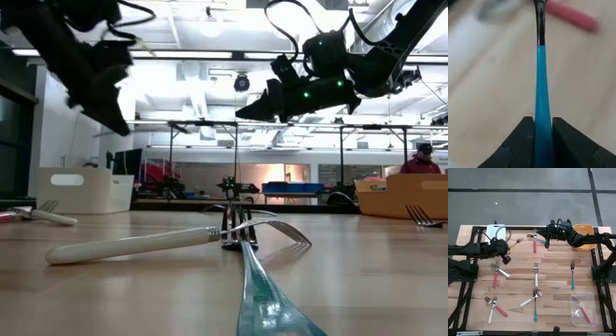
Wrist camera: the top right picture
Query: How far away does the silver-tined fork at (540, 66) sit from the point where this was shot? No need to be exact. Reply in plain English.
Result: The range from the camera to the silver-tined fork at (540, 66) is 11 cm.
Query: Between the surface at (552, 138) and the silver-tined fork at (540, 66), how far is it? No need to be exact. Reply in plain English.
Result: The silver-tined fork at (540, 66) and the surface at (552, 138) are 3 cm apart.
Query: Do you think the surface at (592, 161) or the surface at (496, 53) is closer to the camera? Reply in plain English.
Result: Of the surface at (496, 53) and the surface at (592, 161), the one nearer the lens is the surface at (592, 161).
